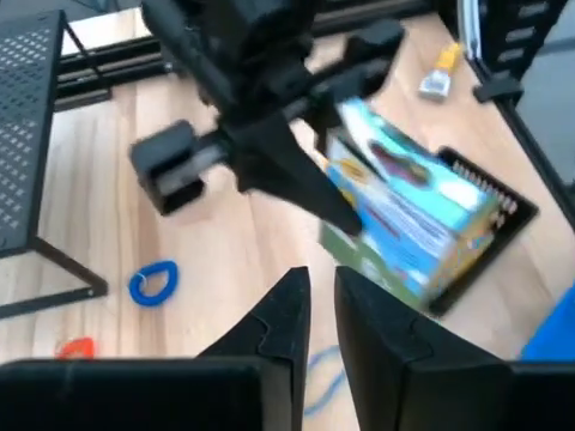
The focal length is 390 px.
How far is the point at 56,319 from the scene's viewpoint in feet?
1.384

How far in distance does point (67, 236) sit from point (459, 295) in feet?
1.456

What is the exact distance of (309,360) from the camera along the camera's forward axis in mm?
375

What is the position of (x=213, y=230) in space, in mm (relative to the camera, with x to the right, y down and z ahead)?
(-86, 18, 454)

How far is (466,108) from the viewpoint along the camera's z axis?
0.503 m

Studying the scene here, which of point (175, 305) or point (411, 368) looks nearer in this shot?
point (411, 368)

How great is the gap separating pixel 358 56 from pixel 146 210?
1.103 feet

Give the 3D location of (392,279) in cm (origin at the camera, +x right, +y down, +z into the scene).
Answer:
(5.3, 3.3, 19.7)

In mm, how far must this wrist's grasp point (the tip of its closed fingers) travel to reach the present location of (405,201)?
73

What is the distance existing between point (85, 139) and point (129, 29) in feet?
0.705

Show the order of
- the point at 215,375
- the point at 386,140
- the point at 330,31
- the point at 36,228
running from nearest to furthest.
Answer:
1. the point at 215,375
2. the point at 386,140
3. the point at 36,228
4. the point at 330,31

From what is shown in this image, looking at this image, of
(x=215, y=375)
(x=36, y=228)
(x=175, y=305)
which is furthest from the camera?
(x=175, y=305)

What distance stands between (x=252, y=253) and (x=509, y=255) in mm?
275

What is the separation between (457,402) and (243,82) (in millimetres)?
193

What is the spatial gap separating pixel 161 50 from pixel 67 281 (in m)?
0.359

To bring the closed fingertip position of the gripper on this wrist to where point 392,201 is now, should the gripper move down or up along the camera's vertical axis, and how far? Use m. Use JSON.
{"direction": "up", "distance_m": 0.026}

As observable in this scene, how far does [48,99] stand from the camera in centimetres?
39.0

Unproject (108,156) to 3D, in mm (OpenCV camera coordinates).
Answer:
(-243, -80, 525)

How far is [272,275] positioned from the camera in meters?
0.420

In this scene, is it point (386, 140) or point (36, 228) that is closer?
point (386, 140)

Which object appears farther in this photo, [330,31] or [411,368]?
[330,31]

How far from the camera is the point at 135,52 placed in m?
0.592

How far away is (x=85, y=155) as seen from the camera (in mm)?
531

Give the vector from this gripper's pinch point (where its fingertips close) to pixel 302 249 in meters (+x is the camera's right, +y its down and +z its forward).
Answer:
(0.006, 0.018, 0.322)

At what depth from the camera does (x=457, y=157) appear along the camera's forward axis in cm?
41.0

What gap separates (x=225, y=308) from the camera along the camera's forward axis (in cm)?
40.9

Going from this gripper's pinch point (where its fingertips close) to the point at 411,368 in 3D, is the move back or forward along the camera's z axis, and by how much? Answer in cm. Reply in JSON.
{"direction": "back", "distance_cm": 5.3}
